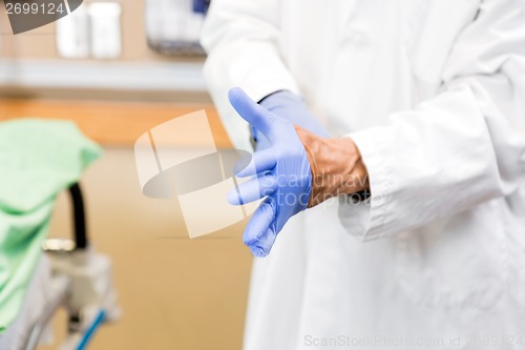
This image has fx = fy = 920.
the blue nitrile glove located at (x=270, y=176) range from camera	1.12 m
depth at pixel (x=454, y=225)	1.33 m
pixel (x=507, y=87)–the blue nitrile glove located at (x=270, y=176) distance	0.37 m
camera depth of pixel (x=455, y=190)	1.22 m
